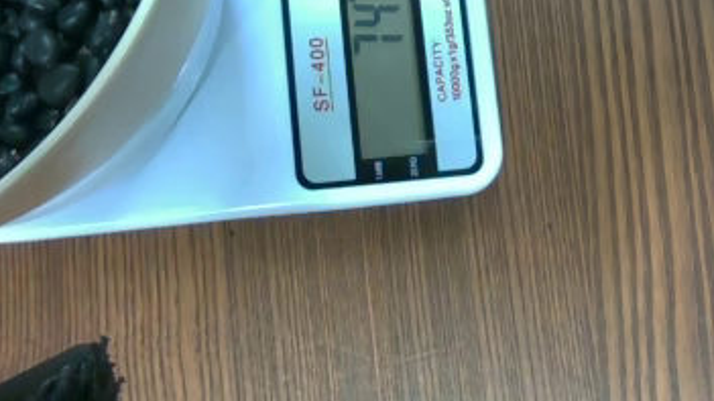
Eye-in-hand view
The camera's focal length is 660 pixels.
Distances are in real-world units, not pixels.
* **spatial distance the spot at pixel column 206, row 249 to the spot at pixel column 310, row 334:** 4.3 cm
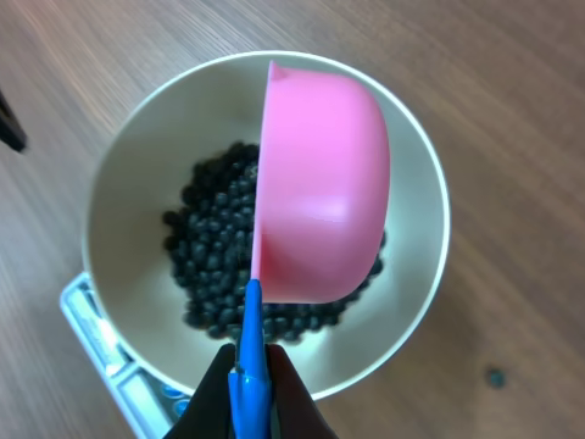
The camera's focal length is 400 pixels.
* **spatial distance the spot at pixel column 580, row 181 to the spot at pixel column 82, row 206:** 35.5 cm
